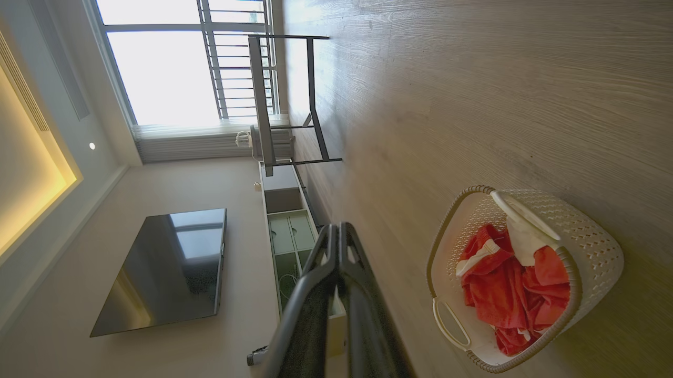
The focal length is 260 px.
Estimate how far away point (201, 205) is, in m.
2.776
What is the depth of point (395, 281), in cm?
108.6
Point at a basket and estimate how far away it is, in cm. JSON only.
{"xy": [587, 250], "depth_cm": 31.9}
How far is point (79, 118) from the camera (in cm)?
270.6
